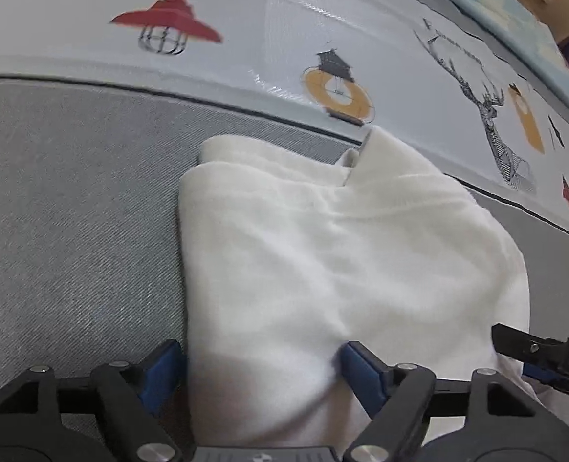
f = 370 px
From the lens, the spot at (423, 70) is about 35.7 cm away.
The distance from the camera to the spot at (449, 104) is 35.3 cm.
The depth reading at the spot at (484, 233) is 21.4 cm.
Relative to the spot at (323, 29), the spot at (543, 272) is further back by 4.8 cm.
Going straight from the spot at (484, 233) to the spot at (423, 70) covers 23.1 cm.
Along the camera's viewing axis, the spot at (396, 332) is 17.8 cm out.
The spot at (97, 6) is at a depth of 20.3 cm.
